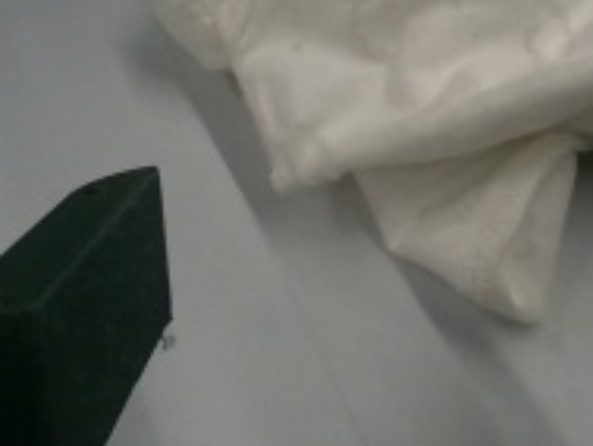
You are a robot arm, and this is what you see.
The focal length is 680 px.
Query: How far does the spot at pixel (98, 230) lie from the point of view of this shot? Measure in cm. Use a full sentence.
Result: The distance between the lens and the spot at pixel (98, 230) is 8.1 centimetres.
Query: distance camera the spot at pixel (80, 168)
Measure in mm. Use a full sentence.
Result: Looking through the camera, the spot at pixel (80, 168) is about 196 millimetres away.
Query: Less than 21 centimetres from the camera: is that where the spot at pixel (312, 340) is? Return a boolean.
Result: true
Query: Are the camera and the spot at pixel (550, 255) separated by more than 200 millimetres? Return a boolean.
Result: false
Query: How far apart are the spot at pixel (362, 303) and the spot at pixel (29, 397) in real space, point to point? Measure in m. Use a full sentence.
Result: The real-world distance between the spot at pixel (362, 303) and the spot at pixel (29, 397) is approximately 0.100 metres.
